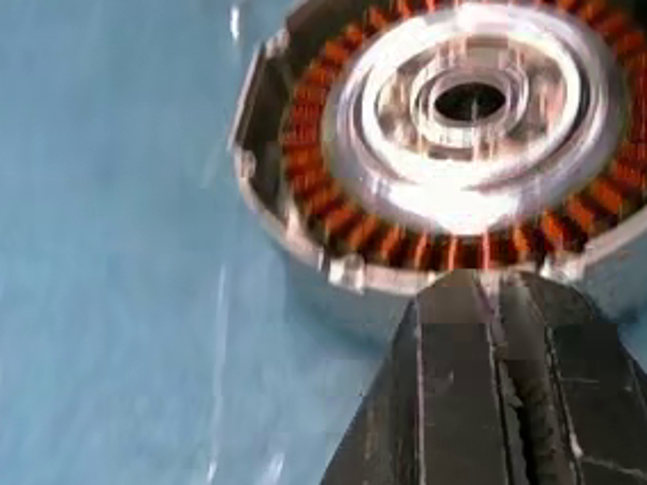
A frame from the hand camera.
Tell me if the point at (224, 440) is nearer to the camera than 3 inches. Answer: no
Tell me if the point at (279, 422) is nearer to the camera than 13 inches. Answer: yes
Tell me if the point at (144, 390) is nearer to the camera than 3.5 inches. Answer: no
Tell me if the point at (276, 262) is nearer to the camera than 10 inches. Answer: yes
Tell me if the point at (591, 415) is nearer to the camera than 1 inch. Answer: no
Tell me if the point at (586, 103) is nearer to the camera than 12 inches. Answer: yes
